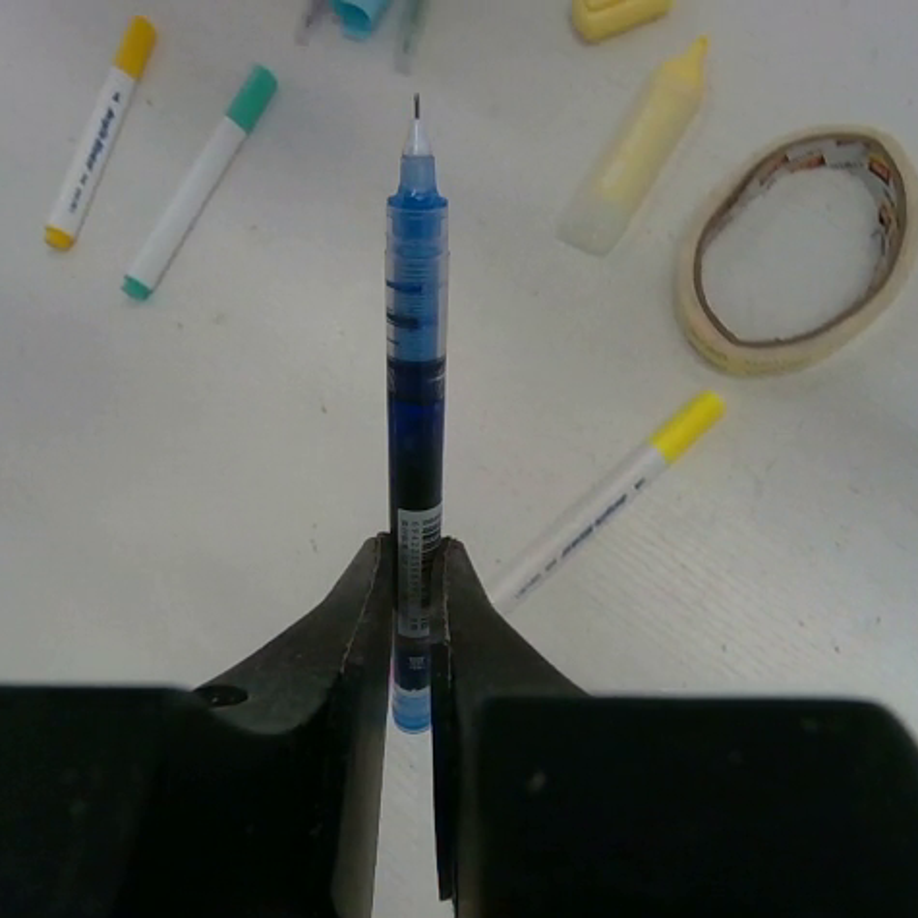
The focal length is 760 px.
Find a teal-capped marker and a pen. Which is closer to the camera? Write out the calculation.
Teal-capped marker: at (240, 120), depth ≈ 34.6 cm
Pen: at (416, 275), depth ≈ 11.5 cm
Depths: 11.5 < 34.6
Closer: pen
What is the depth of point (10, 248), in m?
0.36
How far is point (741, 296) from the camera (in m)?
0.29
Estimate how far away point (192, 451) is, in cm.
32.4
